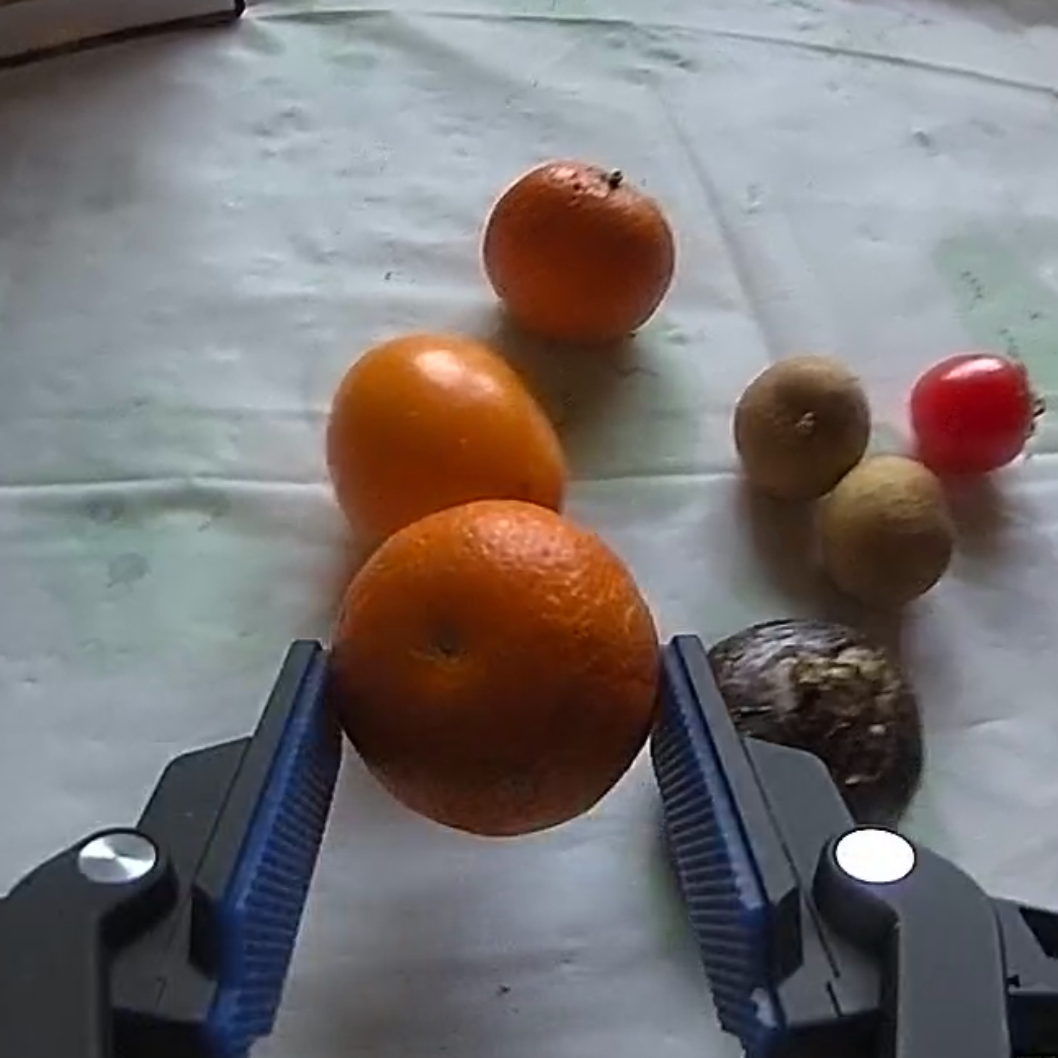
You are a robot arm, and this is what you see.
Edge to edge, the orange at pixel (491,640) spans 1.4 in.
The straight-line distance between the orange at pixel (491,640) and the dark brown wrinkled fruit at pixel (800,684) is 2.3 in.
